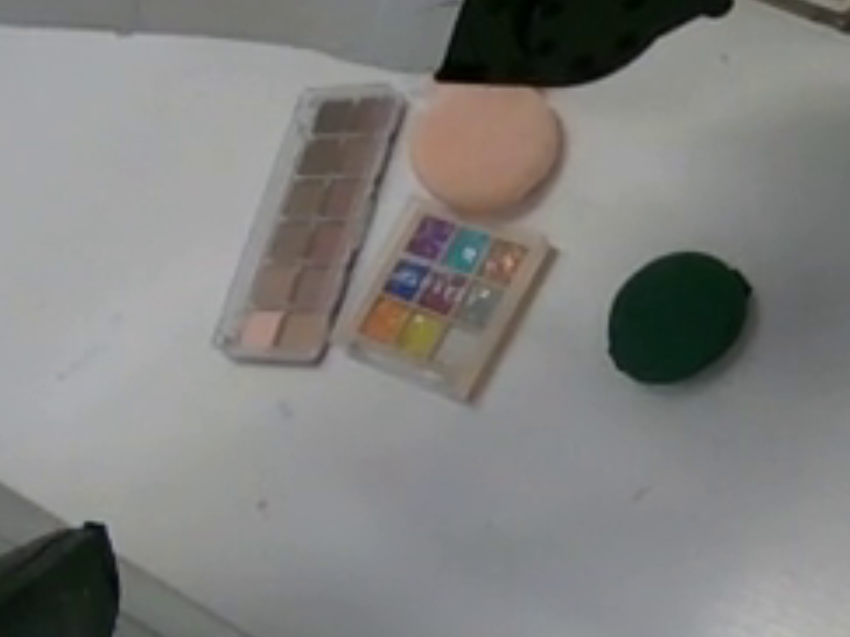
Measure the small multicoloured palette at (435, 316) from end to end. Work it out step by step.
Real span: about 6.5 cm
Opposite edges: (404, 375), (481, 230)
Span in pixels = sqrt((481 - 404)^2 + (375 - 230)^2) = 164 px
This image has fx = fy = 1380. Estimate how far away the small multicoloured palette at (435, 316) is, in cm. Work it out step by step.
Depth = focal length * real span / span in pixels = 1380 * 6.5 / 164 = 54.7 cm
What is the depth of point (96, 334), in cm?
62.6
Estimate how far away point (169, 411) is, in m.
0.584
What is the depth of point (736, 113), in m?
0.519
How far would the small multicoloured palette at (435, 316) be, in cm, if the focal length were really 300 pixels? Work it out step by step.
Depth = focal length * real span / span in pixels = 300 * 6.5 / 164 = 11.9 cm
